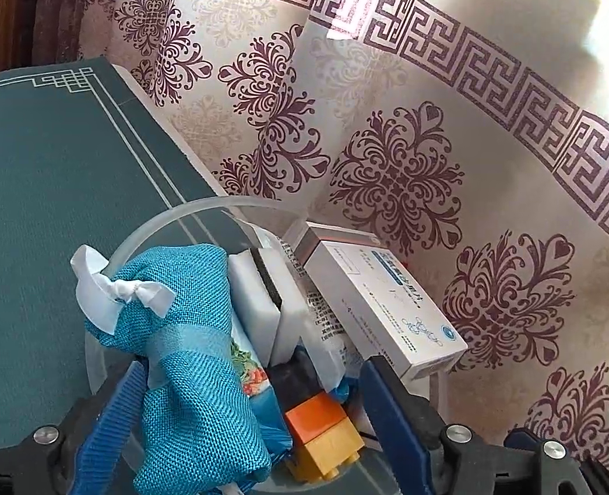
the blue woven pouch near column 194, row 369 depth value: 11 centimeters
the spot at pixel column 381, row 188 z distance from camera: 30 centimeters
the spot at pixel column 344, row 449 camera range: 16 centimeters
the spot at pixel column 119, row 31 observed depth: 47 centimeters
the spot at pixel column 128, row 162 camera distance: 28 centimeters
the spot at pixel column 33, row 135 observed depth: 25 centimeters
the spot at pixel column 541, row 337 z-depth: 22 centimeters
